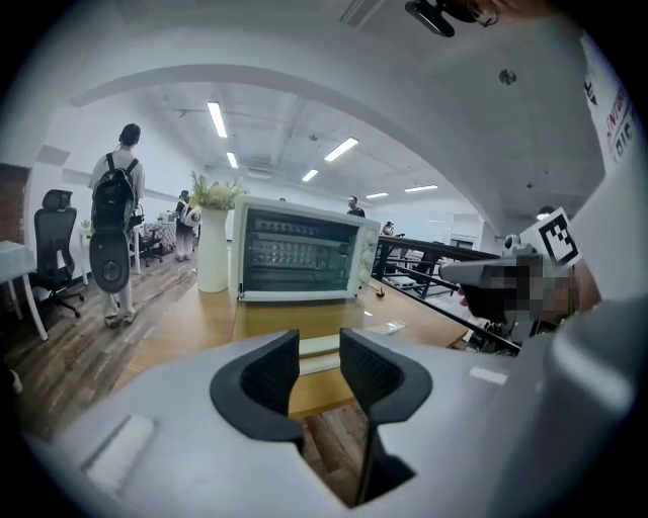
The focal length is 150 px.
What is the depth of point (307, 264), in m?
0.444
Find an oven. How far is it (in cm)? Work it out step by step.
Position in the image: (298, 266)
Edges: (293, 302), (309, 208)
Size in pixels = √((309 − 293)² + (302 − 208)²) = 95 px
Real size ≈ 25.5 cm
Depth = focal length × real size ÷ size in pixels = 150 × 25.5 ÷ 95 = 40.3 cm
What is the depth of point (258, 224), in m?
0.356
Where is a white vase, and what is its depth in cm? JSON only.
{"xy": [213, 257], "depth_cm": 37.1}
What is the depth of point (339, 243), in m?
0.464
